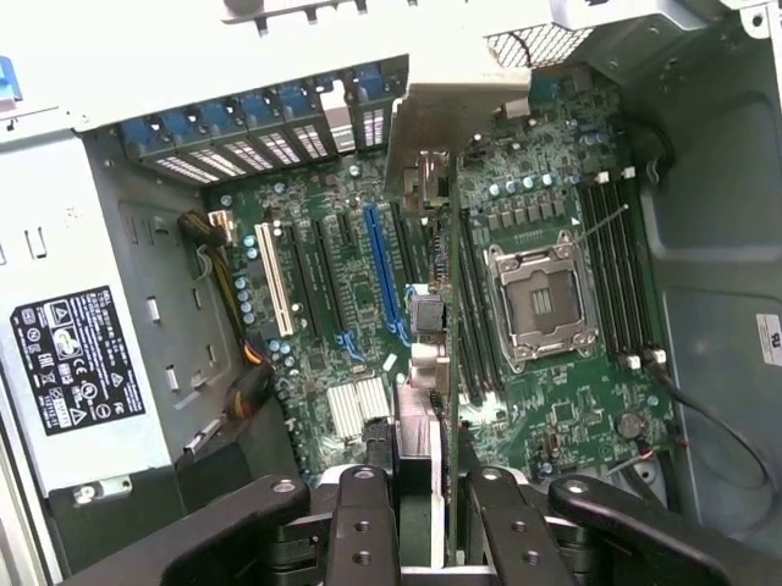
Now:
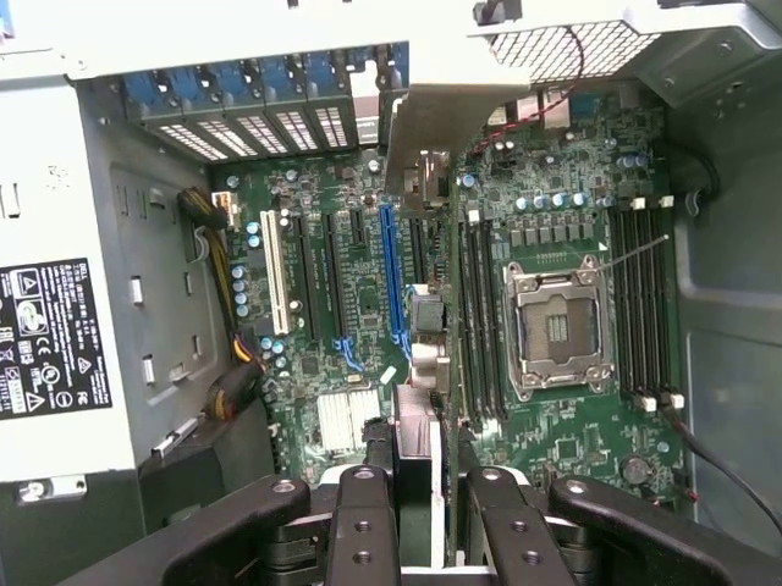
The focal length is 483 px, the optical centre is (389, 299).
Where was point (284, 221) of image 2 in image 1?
[277, 231]
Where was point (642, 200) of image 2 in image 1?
[605, 174]
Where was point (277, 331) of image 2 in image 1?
[283, 333]
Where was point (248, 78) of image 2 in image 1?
[230, 109]
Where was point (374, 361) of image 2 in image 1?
[375, 351]
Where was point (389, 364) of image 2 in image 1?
[389, 352]
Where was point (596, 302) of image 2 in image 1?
[575, 273]
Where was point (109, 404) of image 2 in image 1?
[142, 411]
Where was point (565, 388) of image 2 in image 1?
[554, 356]
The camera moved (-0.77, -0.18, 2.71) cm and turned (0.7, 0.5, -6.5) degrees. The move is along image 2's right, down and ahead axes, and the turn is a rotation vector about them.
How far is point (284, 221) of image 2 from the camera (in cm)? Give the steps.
Match in image 1: (277, 231)
Lens distortion: small
Corrected for the turn = (277, 231) rotated by (-0.7, -0.5, 6.5) degrees = (281, 224)
Parallax in x = 281 - 284 = -3 px, too small to triangulate
Depth by eye ≈ 33.6 cm
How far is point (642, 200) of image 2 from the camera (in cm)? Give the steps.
Match in image 1: (605, 174)
Lens distortion: small
Corrected for the turn = (605, 174) rotated by (-0.7, -0.5, 6.5) degrees = (612, 206)
Parallax in x = 612 - 642 = -30 px
Pixels from centre = 612 - 389 = 223 px
Depth = (focal length · move right - pixels from centre · move ahead) / parallax = (483 · (-0.77) - 223 · 2.71) / (-30) = (-371.91 - 604.33) / (-30) = -976.24 / (-30) = 32.5 cm
